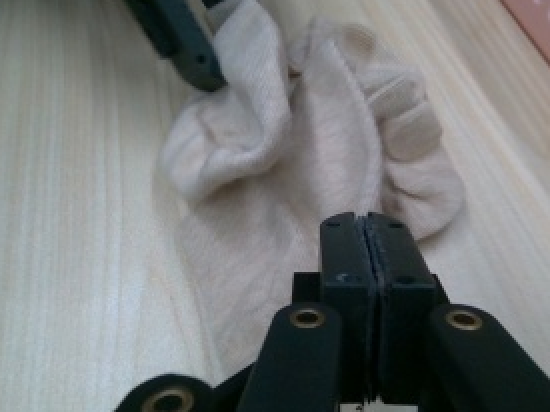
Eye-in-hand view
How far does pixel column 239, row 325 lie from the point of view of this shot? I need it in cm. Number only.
13.7
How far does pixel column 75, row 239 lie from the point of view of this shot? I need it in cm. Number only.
16.7
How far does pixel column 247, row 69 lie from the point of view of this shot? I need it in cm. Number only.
14.4
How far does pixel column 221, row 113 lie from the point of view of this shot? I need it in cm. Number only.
16.1
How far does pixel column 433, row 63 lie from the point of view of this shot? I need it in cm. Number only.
21.1
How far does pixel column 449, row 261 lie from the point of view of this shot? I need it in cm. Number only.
15.4
